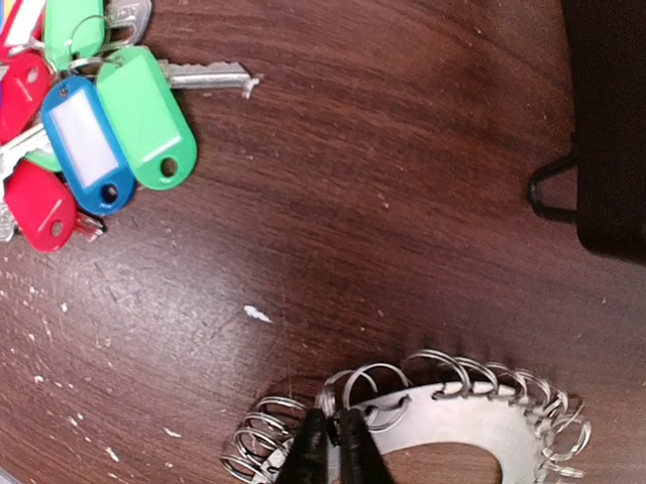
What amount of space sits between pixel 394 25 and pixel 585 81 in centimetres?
5.9

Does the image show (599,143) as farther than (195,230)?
No

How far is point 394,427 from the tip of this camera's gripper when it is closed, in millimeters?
28

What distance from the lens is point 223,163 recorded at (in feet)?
0.314

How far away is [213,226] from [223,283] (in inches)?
0.70

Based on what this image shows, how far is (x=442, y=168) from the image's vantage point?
9.8cm

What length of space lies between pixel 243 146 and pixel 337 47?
0.135 feet

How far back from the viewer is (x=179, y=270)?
10.0 centimetres

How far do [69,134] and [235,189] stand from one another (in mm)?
60

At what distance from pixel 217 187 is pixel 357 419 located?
0.250 feet

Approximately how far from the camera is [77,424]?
0.107 m

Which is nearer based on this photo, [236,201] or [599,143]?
[599,143]

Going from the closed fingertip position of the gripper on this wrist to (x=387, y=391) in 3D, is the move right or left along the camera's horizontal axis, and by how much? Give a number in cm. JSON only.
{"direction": "right", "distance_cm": 1.8}

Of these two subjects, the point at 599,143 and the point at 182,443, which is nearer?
the point at 599,143

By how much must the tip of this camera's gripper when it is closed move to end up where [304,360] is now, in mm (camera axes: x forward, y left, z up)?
(13, 9, 16)

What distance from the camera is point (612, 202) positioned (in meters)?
0.060

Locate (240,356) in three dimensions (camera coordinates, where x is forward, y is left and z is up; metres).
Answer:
(0.104, 0.028, -0.038)

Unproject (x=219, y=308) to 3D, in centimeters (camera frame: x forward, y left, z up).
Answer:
(10.2, 3.4, -2.1)

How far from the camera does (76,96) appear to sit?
83 millimetres

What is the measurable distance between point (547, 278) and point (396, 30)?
0.098 m

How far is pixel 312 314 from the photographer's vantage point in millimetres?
103

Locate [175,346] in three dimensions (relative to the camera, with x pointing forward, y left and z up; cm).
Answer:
(10.3, 5.1, -3.6)

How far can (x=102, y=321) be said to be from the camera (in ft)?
0.332

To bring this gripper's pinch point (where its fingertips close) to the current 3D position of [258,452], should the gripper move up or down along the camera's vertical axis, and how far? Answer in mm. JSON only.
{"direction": "down", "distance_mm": 25}

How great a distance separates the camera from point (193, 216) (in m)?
0.098
